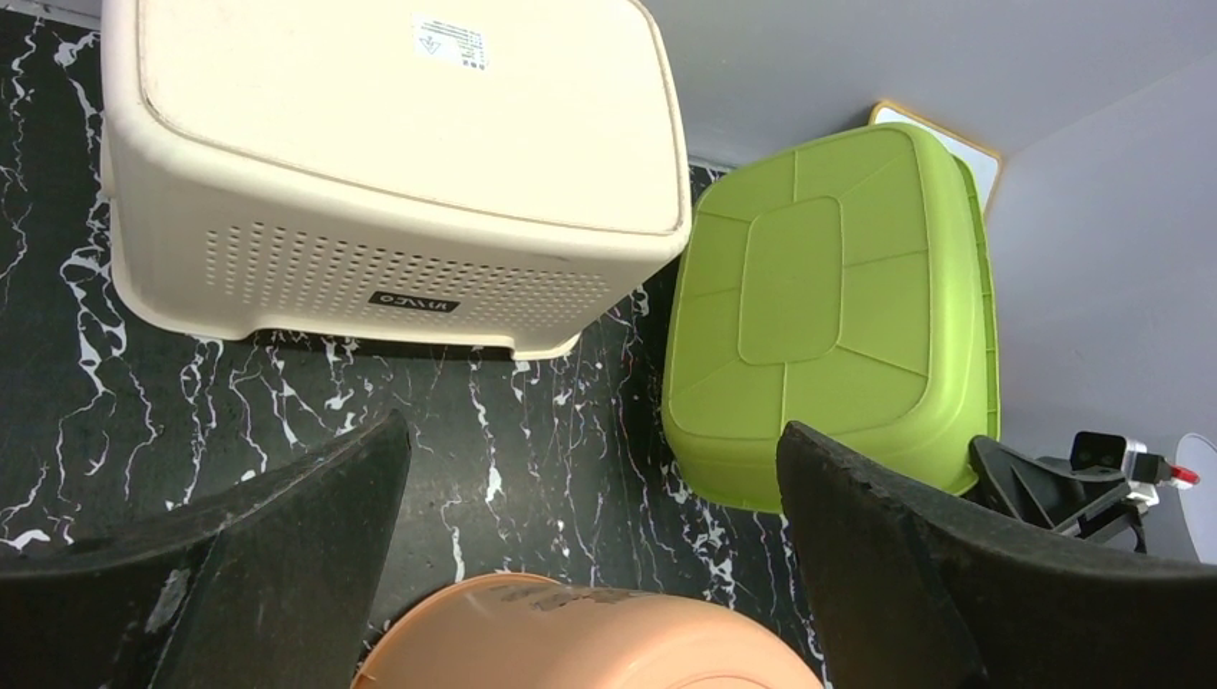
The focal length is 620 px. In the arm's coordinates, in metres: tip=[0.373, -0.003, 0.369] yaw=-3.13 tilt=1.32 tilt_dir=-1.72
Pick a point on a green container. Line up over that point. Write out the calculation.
Green container: at (833, 307)
Going straight down, the gripper lands at: (324, 543)
Offset right in the image ≈ 0.263 m
Offset up in the image ≈ 0.151 m
Image right, in the arm's axes = (cos(yaw), sin(yaw)) = (cos(-3.13), sin(-3.13)) = (-1.000, -0.012)
Image up, in the arm's axes = (-sin(yaw), cos(yaw)) = (0.012, -1.000)
Move = offset right * image right + offset up * image up = 0.263 * (-1.000, -0.012) + 0.151 * (0.012, -1.000) = (-0.261, -0.154) m
New position = tip + move = (0.373, -0.003) + (-0.261, -0.154) = (0.112, -0.157) m
Length of the move = sqrt((-0.261)^2 + (-0.154)^2) = 0.303 m
Lined up already (within 0.02 m)? 0.303 >= 0.02, so no
